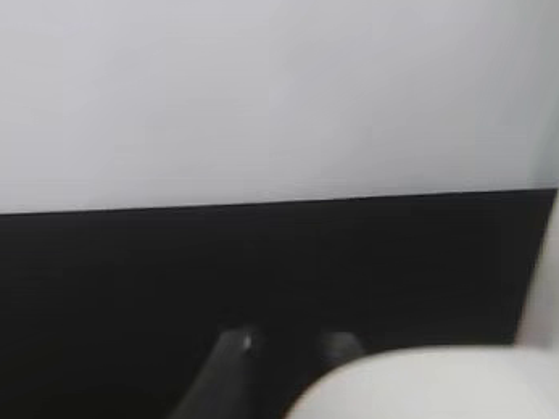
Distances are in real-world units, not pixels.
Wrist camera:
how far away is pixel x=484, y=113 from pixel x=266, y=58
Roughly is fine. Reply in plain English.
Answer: The distance is about 0.10 m.
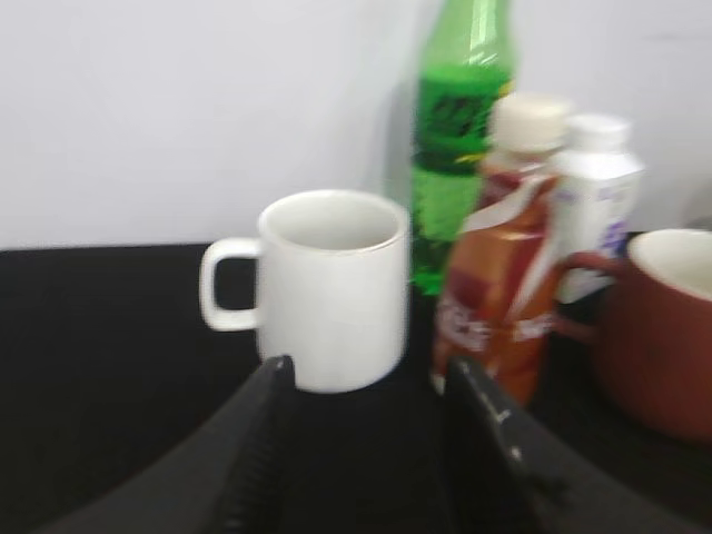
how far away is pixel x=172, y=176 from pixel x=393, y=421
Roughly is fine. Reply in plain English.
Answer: The distance is about 0.25 m.
